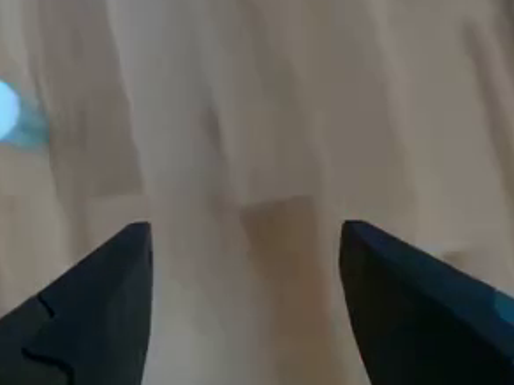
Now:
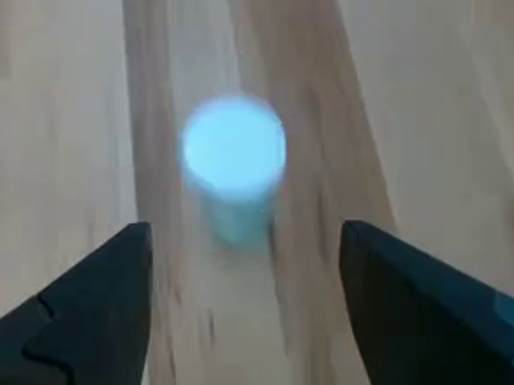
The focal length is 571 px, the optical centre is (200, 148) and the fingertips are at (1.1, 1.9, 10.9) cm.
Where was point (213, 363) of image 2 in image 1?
[16, 225]
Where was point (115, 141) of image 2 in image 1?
out of view
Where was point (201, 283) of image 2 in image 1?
[2, 177]
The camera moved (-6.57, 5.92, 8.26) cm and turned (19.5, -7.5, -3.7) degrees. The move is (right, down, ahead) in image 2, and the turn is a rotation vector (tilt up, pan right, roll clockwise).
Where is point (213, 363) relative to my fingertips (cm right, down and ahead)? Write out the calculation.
Same point in image 1: (16, 225)
Lens distortion: small
Corrected for the turn = (16, 225) rotated by (-19.5, 7.5, 3.7) degrees = (70, 423)
Parallax in x = 70 - 213 = -143 px
Pixels from centre = 70 - 200 = -130 px
Depth = (focal length * move right - pixels from centre * move ahead) / parallax = (571 * (-6.57) - (-130) * 8.26) / (-143) = (-3751.47 - (-1073.8)) / (-143) = -2677.67 / (-143) = 18.7 cm
Right of the camera = (x - centre x) * depth / focal length = (213 - 200) * 18.7 / 571 = 0.4 cm
Down from the camera = (y - centre y) * depth / focal length = (363 - 148) * 18.7 / 571 = 7.0 cm
Offset = (right, down, depth) - fingertips = (0.4, 7.0, 18.7) - (1.1, 1.9, 10.9) = (-0.7, 5.1, 7.8) cm
Between the fingers? no
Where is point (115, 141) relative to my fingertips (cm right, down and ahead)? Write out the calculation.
Same point in image 1: out of view, so can't triangulate
Depth by eye ≈ 21.6 cm
Right of the camera = (x - centre x) * depth / focal length = (115 - 200) * 21.6 / 571 = -3.2 cm
Down from the camera = (y - centre y) * depth / focal length = (141 - 148) * 21.6 / 571 = -0.3 cm
Offset = (right, down, depth) - fingertips = (-3.2, -0.3, 21.6) - (1.1, 1.9, 10.9) = (-4.3, -2.2, 10.7) cm
Between the fingers? no
